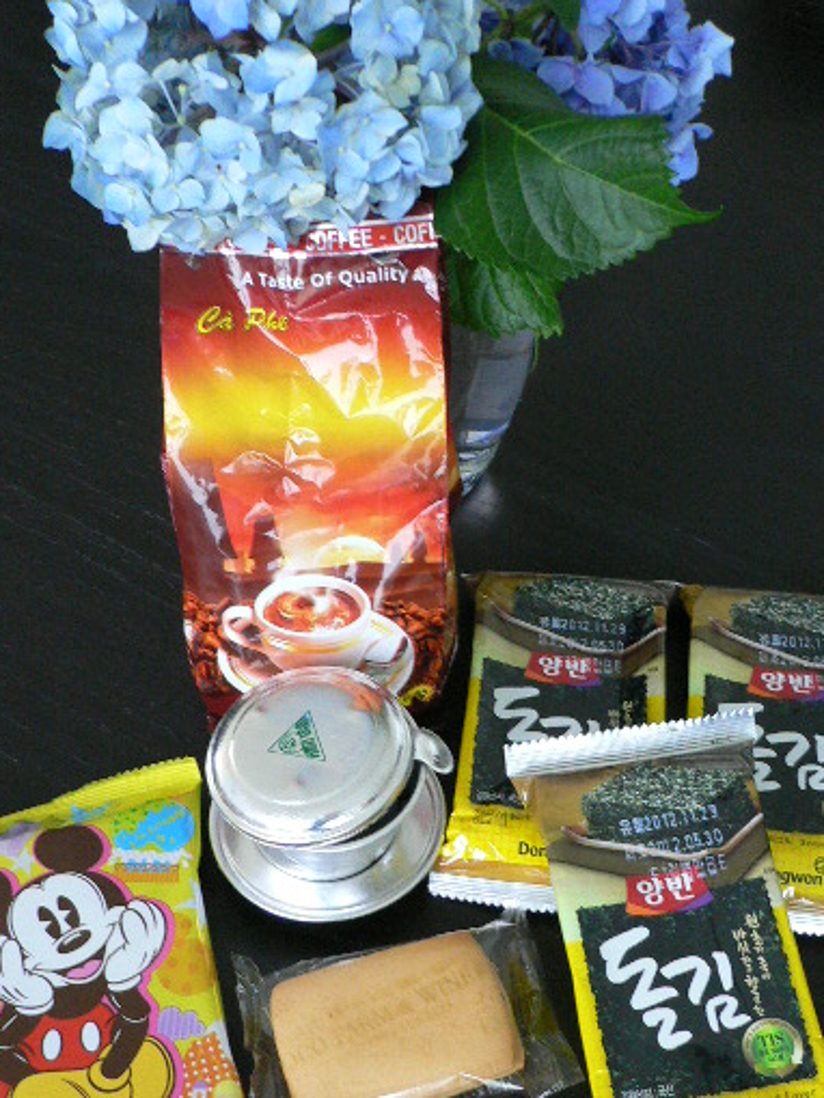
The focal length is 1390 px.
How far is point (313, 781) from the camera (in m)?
0.505
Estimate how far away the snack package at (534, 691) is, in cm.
57.4
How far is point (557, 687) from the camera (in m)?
0.565
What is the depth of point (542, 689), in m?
0.565
